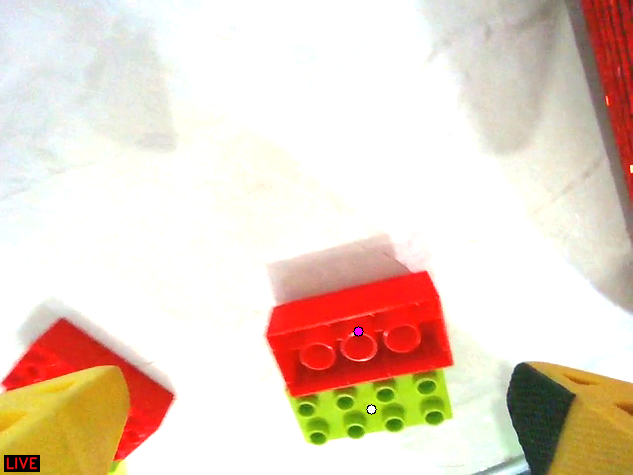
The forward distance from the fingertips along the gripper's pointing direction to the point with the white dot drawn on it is 1.7 inches.
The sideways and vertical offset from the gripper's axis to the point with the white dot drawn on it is 0.9 inches right and 2.4 inches down.
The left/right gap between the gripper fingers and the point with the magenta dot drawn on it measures 0.6 inches right.
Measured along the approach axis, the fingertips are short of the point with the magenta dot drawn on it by 1.7 inches.
